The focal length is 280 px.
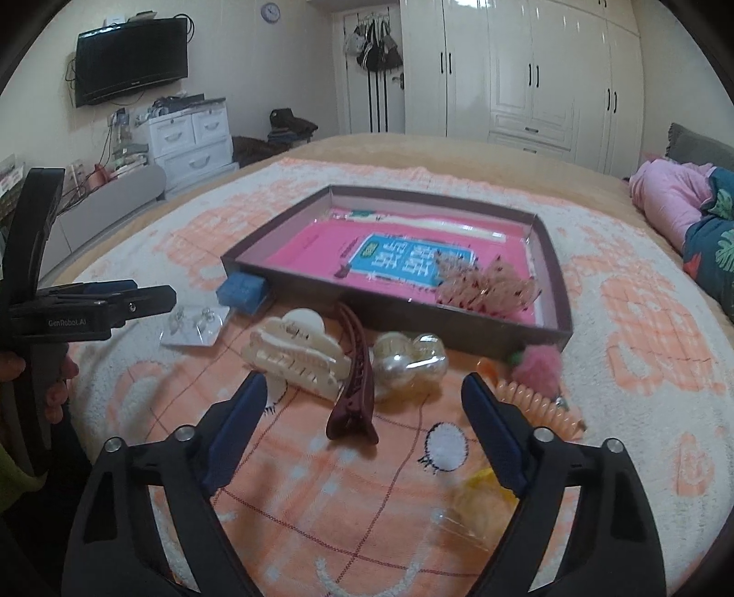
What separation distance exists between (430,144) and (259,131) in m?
1.679

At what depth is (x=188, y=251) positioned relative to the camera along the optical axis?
33.8 cm

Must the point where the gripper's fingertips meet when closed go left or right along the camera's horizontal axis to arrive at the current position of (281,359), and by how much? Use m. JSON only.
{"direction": "left", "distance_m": 0.052}

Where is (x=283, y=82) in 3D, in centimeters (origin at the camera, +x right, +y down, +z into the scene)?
(-75.9, -204.7, 196.0)

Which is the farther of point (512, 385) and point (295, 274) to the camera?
point (295, 274)

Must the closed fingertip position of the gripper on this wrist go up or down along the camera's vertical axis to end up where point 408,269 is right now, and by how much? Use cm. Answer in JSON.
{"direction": "up", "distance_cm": 6.8}

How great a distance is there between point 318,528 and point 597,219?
26.29 inches

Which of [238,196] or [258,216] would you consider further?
[238,196]

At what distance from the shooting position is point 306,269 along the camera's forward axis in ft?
0.939

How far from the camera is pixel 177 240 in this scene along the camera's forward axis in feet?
1.219

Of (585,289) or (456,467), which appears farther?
(585,289)

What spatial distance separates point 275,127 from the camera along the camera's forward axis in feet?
6.728

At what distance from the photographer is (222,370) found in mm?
179

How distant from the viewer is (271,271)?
22.0 cm

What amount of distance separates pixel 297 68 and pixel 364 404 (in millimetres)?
3094

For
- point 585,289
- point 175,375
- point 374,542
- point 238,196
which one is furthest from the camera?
point 238,196

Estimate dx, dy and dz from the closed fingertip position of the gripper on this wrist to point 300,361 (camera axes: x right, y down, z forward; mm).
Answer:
(-39, -1, 32)

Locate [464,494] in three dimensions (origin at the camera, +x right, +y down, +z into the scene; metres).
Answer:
(0.047, 0.091, 0.104)

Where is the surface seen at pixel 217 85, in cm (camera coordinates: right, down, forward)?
(-107.7, -158.3, 138.5)

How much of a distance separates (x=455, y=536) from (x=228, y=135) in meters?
1.914

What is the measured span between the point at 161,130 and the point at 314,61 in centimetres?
217.8

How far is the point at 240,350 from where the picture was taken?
0.195m

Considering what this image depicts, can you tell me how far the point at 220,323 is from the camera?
0.198 metres

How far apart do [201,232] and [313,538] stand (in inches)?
17.17

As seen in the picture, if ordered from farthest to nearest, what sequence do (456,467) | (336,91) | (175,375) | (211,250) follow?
(336,91) > (211,250) > (175,375) > (456,467)

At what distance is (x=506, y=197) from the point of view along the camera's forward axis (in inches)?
18.10

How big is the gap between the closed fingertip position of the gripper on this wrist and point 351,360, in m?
0.041
